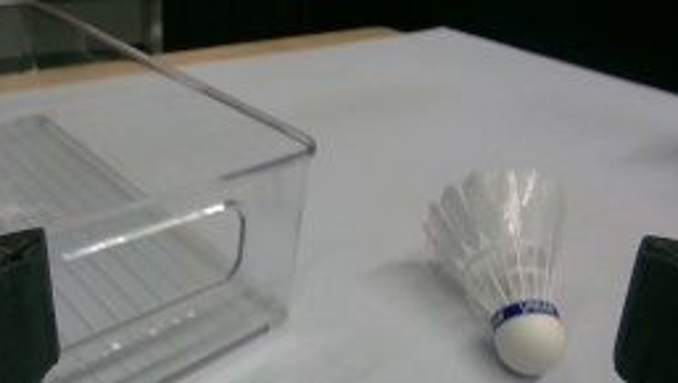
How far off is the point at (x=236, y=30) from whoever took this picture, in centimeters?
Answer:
About 150.7 centimeters from the camera.
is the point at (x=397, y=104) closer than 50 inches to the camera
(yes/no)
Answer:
Yes.
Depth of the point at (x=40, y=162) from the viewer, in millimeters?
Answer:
Depth: 319 millimeters.
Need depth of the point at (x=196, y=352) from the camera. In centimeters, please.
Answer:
I'd estimate 20.4 centimeters.
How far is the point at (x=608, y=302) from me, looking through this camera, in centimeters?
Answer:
It's roughly 28.3 centimeters from the lens.
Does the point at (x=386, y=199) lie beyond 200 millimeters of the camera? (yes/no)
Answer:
Yes.
